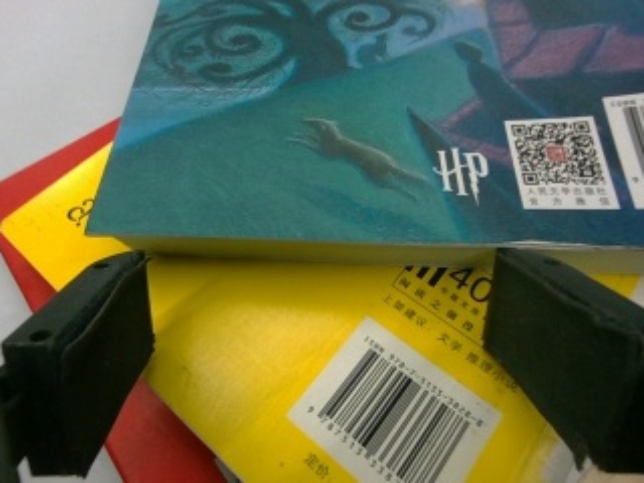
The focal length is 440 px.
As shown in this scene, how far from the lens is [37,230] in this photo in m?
0.111

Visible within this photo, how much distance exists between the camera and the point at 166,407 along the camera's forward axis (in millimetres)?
108

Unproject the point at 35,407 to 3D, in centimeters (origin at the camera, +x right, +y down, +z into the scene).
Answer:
(-4.1, 2.4, 5.9)

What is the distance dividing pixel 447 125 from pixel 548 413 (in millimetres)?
63

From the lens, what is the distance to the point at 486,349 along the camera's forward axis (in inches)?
3.72

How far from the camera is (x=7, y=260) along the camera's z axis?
0.414ft

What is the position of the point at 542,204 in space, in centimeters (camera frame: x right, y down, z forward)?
(5.1, -0.9, 10.7)

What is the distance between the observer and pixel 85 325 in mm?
65

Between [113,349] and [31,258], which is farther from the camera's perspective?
[31,258]

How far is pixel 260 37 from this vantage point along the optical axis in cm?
12.8

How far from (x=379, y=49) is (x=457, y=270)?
0.063m

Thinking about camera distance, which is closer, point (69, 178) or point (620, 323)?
point (620, 323)

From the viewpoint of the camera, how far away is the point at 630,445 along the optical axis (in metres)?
0.066

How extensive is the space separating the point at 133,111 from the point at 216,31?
40 millimetres

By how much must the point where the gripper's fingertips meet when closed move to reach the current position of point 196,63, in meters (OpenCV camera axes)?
(-0.036, -0.059, 0.009)

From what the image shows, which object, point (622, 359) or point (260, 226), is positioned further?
point (260, 226)

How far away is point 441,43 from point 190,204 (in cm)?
8.0

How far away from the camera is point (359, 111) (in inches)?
4.19

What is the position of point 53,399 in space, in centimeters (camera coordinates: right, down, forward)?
(-3.8, 2.3, 5.9)

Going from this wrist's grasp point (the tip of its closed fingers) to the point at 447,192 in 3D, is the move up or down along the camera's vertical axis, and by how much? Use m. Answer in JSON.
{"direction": "up", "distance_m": 0.020}

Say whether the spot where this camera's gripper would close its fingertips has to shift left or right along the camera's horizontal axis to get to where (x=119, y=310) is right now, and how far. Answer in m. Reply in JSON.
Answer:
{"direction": "left", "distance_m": 0.036}

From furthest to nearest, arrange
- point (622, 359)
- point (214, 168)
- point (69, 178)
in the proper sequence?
point (69, 178) > point (214, 168) > point (622, 359)

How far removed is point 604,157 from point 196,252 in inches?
4.01

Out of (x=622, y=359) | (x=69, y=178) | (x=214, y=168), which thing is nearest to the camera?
(x=622, y=359)

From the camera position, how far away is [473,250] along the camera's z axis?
4.06 inches

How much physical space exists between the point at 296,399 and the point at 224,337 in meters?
0.023

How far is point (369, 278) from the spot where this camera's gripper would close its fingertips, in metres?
0.013
